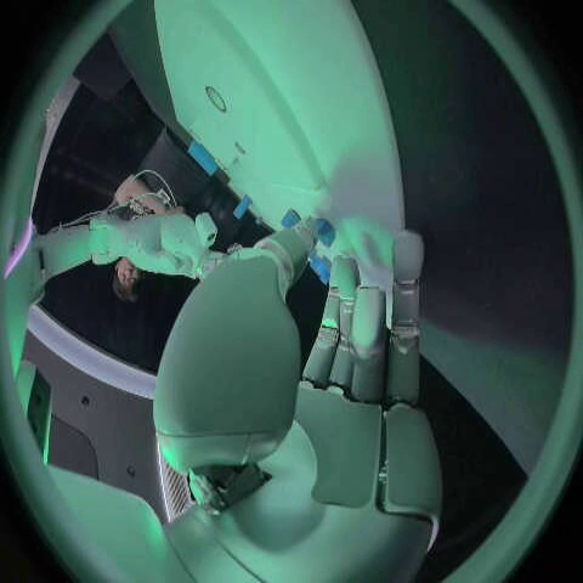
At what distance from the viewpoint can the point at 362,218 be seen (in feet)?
0.348

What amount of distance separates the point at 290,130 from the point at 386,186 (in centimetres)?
6.0

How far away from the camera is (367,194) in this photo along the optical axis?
87mm

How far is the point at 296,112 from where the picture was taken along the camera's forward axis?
70mm

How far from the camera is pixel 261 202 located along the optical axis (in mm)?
247

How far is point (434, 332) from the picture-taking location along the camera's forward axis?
0.468 ft

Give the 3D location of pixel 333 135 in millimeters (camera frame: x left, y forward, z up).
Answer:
(-21, 70, 66)

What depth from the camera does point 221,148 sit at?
16.2 cm

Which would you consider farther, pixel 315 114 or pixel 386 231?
pixel 386 231

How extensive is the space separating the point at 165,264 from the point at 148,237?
0.067 metres

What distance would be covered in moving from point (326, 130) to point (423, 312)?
160 millimetres

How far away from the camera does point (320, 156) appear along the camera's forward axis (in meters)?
0.089

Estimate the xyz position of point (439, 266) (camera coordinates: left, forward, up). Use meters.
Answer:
(-0.098, 0.084, 0.014)

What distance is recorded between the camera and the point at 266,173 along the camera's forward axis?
0.148 meters

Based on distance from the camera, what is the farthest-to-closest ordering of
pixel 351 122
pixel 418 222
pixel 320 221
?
pixel 320 221
pixel 418 222
pixel 351 122

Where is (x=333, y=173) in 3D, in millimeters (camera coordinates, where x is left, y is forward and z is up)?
(-26, 93, 61)

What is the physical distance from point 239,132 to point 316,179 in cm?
7.8

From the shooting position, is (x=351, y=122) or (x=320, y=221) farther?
(x=320, y=221)

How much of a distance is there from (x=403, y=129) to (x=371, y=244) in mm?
81

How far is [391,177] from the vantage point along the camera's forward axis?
0.065 meters

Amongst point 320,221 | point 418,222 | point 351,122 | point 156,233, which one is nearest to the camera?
point 351,122

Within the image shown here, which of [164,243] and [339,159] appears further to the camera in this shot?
[164,243]

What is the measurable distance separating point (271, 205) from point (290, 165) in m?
0.128
